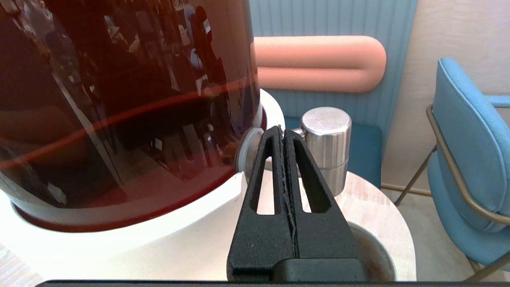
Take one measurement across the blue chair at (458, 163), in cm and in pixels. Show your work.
True size ≈ 51.1 cm
Opposite edges: (458, 65), (458, 248)
Apparent size = 248 - 65 = 183 px
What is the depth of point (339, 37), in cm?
97.3
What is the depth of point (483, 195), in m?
0.575
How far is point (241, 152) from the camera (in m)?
0.140
